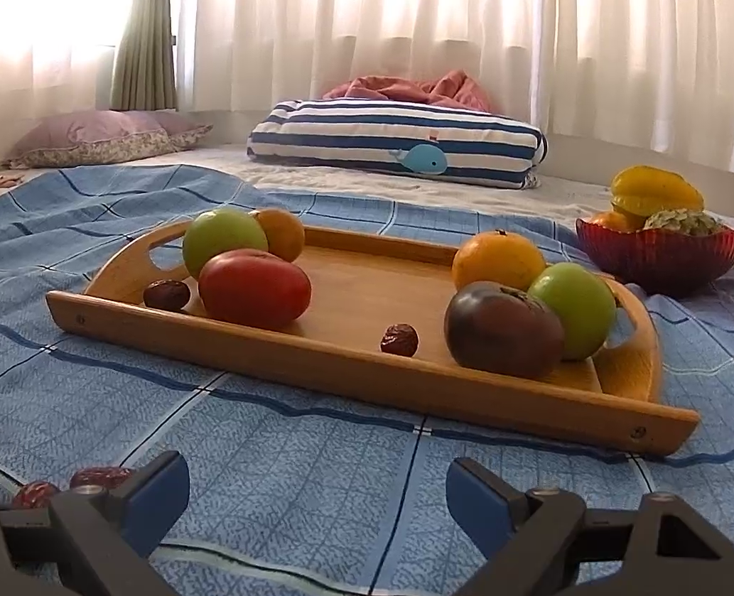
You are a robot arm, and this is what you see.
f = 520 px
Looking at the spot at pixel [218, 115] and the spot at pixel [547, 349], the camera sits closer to the spot at pixel [547, 349].
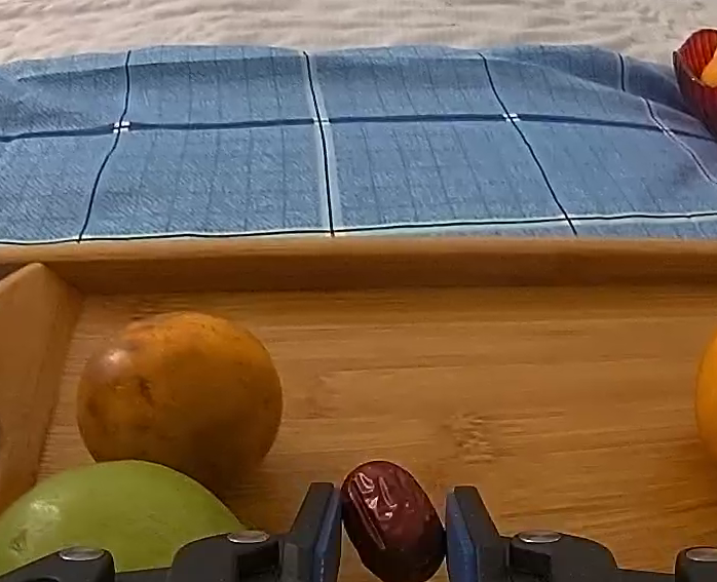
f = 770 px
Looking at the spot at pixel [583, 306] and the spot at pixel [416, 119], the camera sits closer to the spot at pixel [583, 306].
